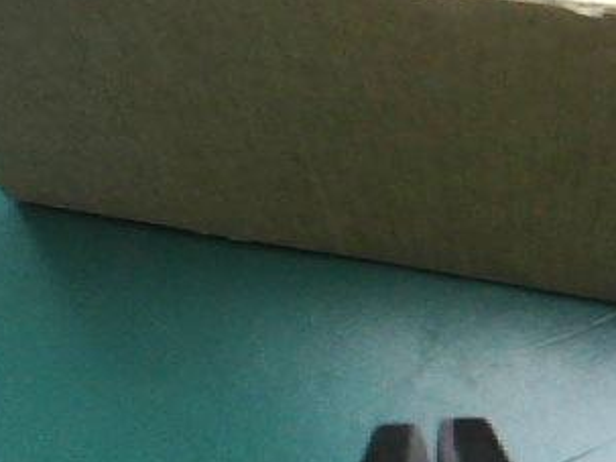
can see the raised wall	Yes.
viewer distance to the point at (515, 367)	0.22 metres.
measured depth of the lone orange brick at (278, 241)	Not in view.
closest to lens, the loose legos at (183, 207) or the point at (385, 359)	Not found.
